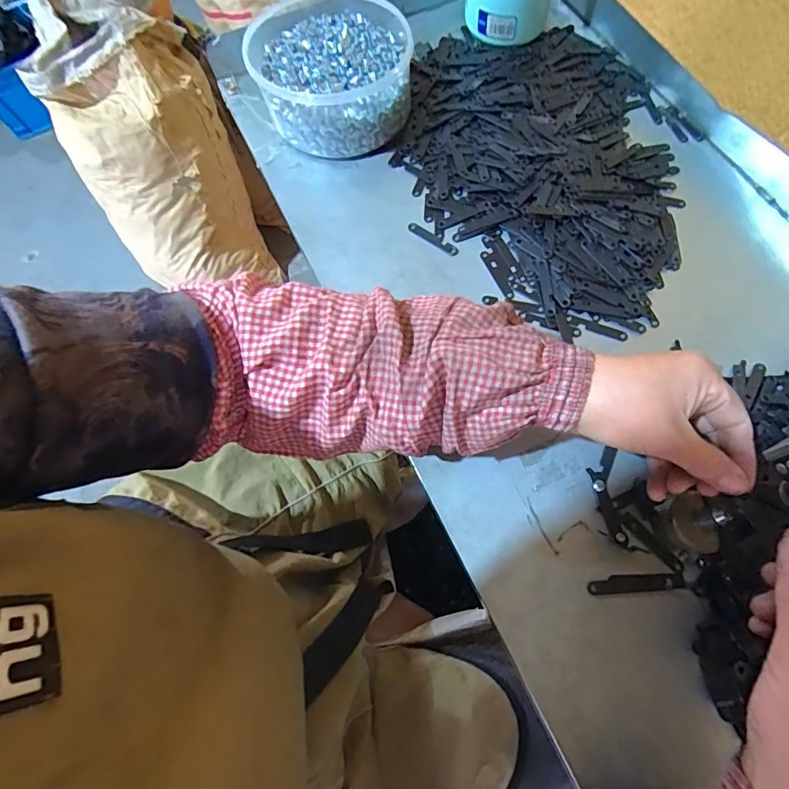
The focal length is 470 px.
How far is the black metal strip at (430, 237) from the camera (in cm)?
42.0
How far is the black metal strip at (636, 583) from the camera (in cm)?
31.2
